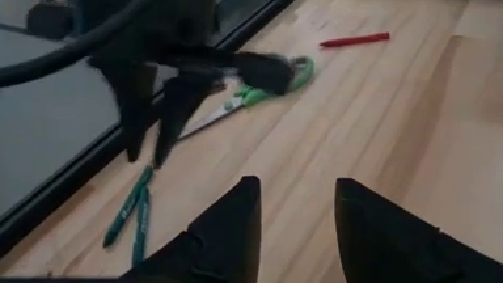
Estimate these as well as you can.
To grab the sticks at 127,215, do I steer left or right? Left, no doubt.
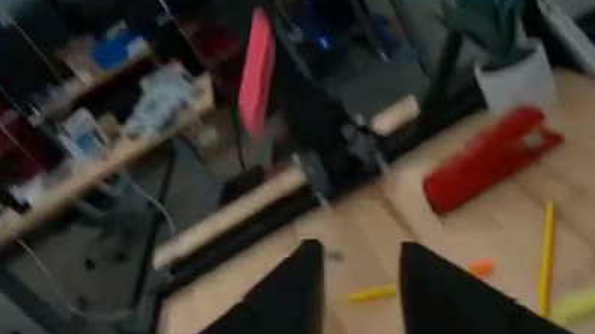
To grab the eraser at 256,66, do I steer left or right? Left, no doubt.
